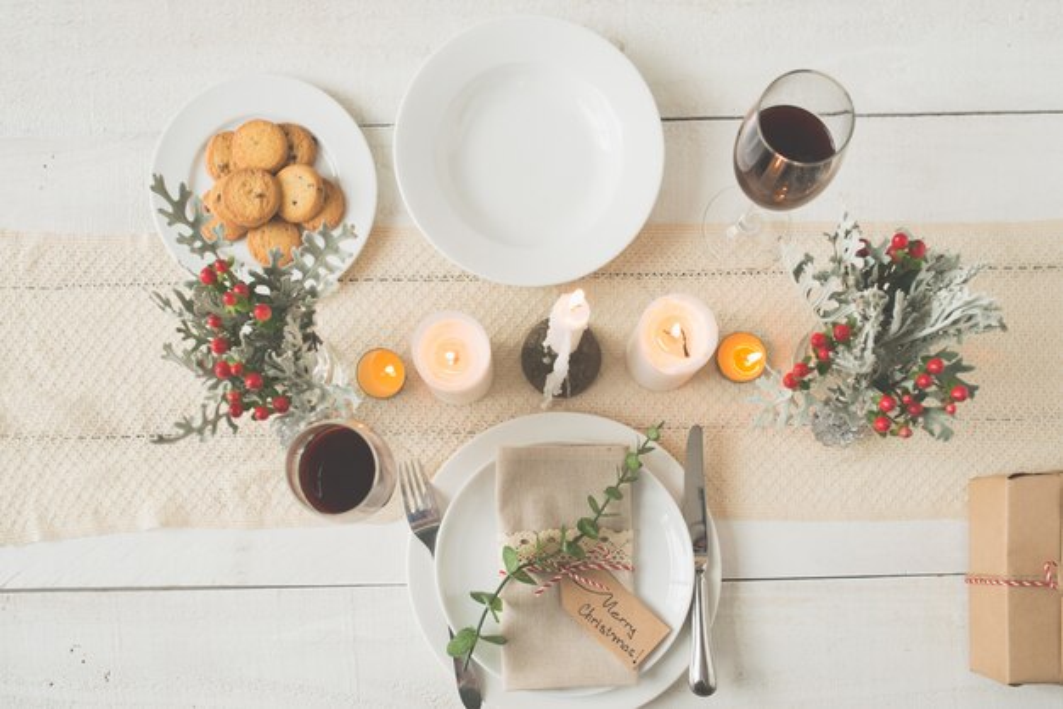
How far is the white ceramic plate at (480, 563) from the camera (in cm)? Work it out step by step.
Edges: (434, 578), (692, 578)
Real span ≈ 28.5 cm
Span in pixels = 692 − 434 = 258 px
Focal length ≈ 760 px
Depth = focal length × real span ÷ span in pixels = 760 × 28.5 ÷ 258 = 84.0 cm
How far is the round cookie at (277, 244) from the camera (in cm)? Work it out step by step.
Edges: (245, 242), (301, 242)
Real span ≈ 6.3 cm
Span in pixels = 301 − 245 = 56 px
Depth = focal length × real span ÷ span in pixels = 760 × 6.3 ÷ 56 = 85.5 cm
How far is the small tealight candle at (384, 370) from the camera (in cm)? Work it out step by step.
Edges: (380, 347), (380, 399)
Real span ≈ 6.1 cm
Span in pixels = 399 − 347 = 52 px
Depth = focal length × real span ÷ span in pixels = 760 × 6.1 ÷ 52 = 89.2 cm
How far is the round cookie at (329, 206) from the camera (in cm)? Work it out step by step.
Edges: (334, 181), (309, 231)
Real span ≈ 6.4 cm
Span in pixels = √((334 − 309)² + (231 − 181)²) = 56 px
Depth = focal length × real span ÷ span in pixels = 760 × 6.4 ÷ 56 = 86.9 cm
